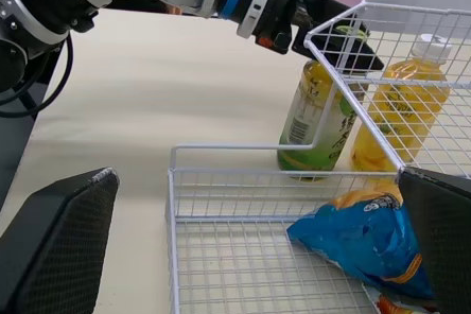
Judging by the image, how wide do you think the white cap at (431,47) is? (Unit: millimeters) 31 millimeters.
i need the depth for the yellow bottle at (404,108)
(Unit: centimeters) 40 centimeters.
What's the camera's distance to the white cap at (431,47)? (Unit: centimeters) 37 centimeters.
